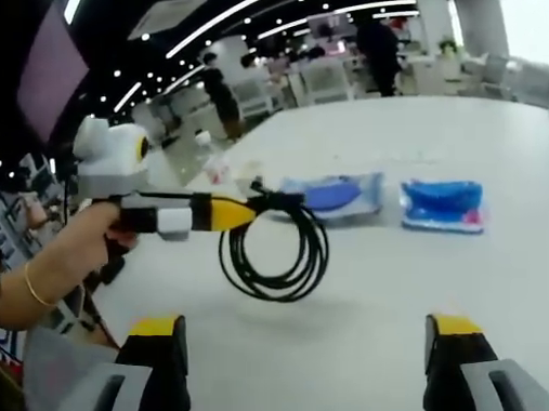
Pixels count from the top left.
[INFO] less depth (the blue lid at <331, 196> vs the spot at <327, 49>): blue lid at <331, 196>
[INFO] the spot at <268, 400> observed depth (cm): 17.4
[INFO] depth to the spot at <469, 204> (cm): 24.2
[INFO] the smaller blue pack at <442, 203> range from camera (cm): 26.6
